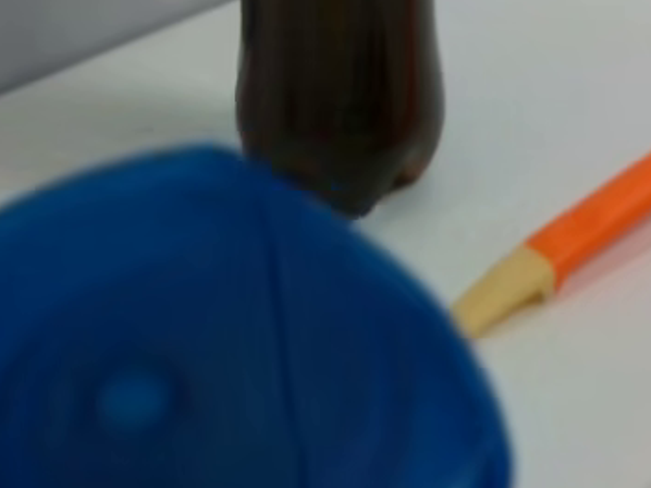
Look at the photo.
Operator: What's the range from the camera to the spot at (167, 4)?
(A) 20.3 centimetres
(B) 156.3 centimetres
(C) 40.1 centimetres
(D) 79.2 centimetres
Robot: (C) 40.1 centimetres
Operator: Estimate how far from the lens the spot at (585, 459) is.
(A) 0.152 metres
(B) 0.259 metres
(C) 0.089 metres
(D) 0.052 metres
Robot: (B) 0.259 metres
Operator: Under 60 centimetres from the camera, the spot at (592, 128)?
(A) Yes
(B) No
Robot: (A) Yes
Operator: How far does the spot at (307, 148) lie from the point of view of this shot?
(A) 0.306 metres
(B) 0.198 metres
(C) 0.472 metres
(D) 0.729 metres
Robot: (A) 0.306 metres
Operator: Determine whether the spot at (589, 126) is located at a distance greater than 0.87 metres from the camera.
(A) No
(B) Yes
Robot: (A) No
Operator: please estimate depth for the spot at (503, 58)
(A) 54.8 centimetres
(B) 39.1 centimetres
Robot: (B) 39.1 centimetres
